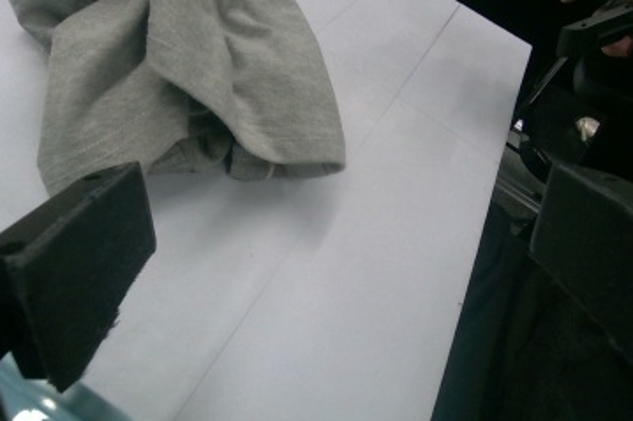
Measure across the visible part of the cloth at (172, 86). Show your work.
Real span: about 13.5 cm
Endpoints: (46, 96), (329, 75)
Span in pixels = sqrt((329 - 46)^2 + (96 - 75)^2) = 284 px
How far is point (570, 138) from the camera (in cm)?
87.1
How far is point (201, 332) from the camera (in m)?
0.179
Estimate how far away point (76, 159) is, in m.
0.165
